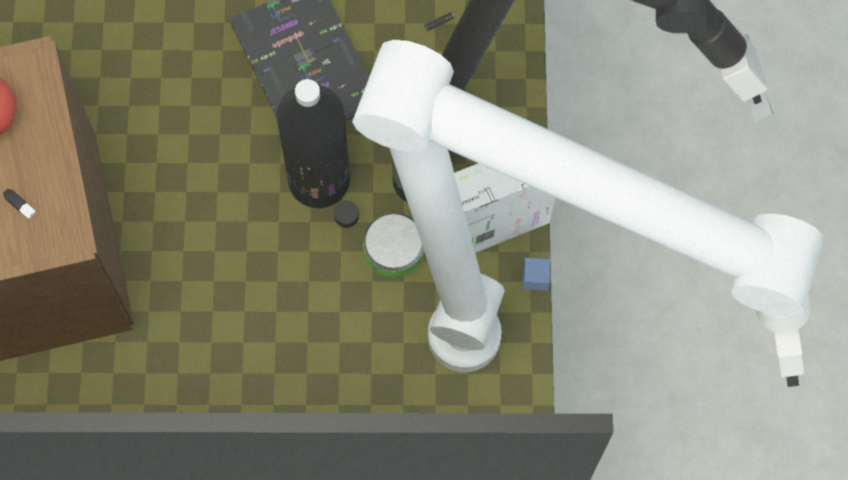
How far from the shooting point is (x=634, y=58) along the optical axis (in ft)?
10.844

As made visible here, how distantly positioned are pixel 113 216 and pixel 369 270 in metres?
0.368

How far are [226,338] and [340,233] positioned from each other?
217 millimetres

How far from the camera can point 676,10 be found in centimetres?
216.6

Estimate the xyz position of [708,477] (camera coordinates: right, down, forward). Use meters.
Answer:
(0.486, 0.406, 3.052)

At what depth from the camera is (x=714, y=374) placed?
3111mm

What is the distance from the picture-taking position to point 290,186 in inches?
98.08

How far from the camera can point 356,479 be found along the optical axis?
80.05 inches

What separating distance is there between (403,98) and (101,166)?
3.059 feet

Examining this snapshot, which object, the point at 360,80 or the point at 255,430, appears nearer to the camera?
the point at 255,430

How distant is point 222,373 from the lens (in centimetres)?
243.3

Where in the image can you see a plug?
(18, 203)

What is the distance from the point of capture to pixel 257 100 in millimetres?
2564

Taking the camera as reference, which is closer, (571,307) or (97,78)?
(97,78)

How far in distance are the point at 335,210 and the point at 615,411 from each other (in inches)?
32.43

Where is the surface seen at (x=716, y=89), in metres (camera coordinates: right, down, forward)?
(0.538, -0.277, 3.286)

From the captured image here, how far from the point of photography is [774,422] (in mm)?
3084

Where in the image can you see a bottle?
(314,144)

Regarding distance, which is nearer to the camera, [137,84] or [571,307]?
[137,84]
